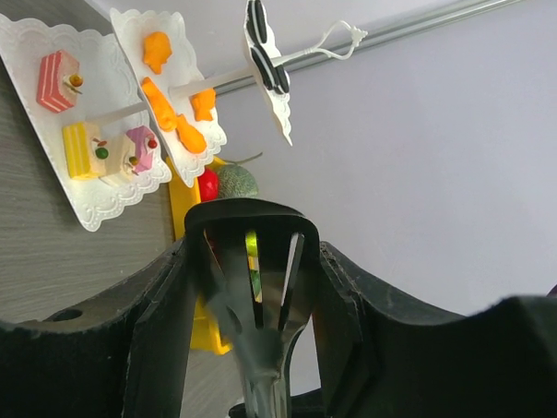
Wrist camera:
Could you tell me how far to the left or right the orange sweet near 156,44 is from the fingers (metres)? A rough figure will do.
left: 0.12
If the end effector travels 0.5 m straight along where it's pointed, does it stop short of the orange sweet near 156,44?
No.
